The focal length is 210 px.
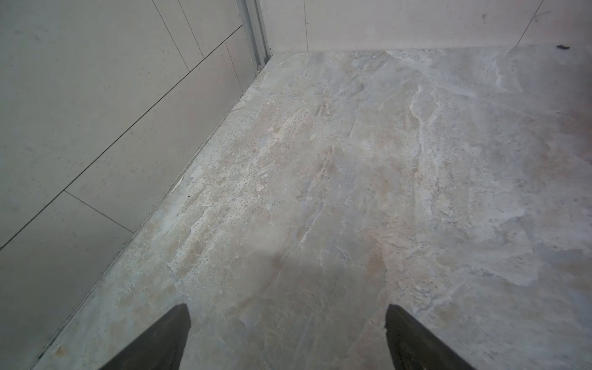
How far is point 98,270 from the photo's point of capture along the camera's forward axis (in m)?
0.23

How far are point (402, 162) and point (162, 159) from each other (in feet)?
0.95

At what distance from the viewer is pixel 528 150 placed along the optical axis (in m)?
0.18

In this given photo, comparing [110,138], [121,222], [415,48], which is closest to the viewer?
[110,138]

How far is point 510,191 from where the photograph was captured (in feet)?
0.54

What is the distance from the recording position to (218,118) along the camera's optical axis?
0.35 meters

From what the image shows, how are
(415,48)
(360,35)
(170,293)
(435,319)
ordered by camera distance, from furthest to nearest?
(360,35) → (415,48) → (170,293) → (435,319)

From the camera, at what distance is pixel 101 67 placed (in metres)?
0.21

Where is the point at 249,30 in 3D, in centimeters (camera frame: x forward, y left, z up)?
(37.3, 6.9, 27.6)

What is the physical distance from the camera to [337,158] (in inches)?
8.51

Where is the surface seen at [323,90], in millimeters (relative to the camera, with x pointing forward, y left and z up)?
(291, -49, 137)

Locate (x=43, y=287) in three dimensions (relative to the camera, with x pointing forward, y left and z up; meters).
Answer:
(0.200, 0.237, -0.083)

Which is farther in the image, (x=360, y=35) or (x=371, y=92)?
(x=360, y=35)

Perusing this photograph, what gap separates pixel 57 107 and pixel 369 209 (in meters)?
0.29

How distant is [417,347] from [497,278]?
11.0 centimetres

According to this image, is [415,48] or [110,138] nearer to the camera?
[110,138]

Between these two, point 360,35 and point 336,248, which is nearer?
point 336,248

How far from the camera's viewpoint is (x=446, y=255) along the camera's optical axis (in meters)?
0.15

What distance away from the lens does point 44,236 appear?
19.4 cm

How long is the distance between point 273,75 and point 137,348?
1.198 ft

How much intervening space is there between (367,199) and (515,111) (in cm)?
17.7

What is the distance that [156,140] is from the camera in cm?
27.0

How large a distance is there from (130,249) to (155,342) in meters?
0.17
